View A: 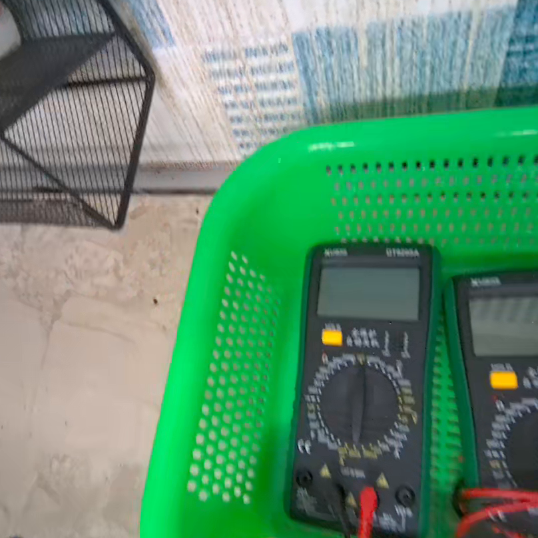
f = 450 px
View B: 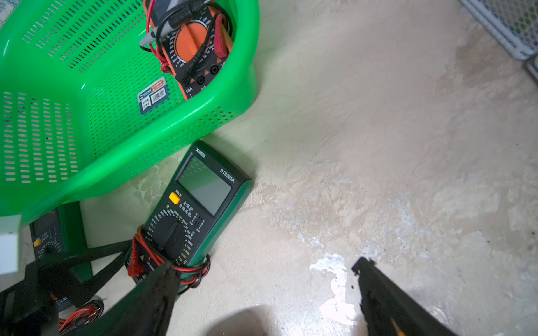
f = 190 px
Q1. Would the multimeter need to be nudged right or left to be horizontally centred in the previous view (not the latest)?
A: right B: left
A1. B: left

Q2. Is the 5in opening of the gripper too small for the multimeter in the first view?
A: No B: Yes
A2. A: No

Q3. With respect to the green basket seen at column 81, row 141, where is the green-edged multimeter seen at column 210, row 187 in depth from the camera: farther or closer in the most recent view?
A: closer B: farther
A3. A: closer

